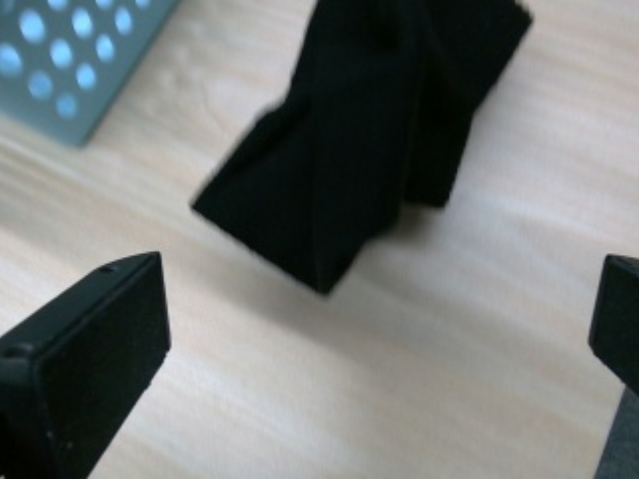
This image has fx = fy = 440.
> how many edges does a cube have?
a cube has 12 edges.
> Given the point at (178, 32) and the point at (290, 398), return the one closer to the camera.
point at (290, 398)
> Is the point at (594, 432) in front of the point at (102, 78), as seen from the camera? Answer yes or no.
yes
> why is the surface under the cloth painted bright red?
it isn't red, it's a pale surface with a light wood-grain look.
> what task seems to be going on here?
probably picking up a cloth item
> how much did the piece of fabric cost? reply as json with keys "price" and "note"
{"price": null, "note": "can't tell the price from a photo"}
